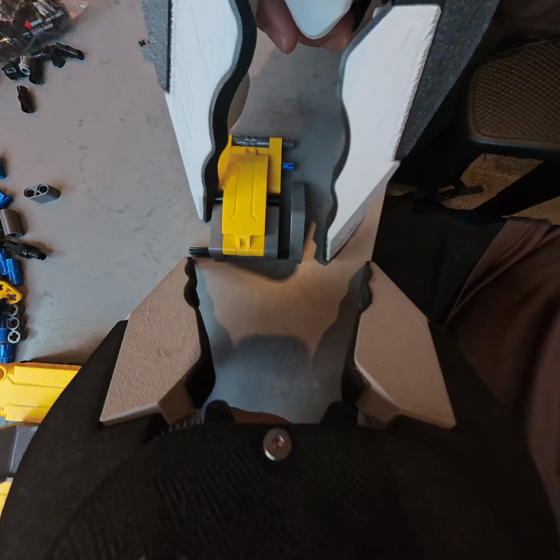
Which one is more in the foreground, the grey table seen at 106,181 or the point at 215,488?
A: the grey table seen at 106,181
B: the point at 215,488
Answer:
B
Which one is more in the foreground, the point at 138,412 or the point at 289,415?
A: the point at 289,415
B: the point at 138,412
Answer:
B
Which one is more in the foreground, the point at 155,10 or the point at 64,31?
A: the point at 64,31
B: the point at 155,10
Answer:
B
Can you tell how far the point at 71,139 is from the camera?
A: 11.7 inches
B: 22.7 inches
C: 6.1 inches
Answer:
C
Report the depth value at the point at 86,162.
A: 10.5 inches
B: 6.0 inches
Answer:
B
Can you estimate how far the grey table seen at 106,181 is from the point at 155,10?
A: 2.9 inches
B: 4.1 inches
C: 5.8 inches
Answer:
B
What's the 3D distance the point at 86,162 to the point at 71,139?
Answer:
0.7 inches
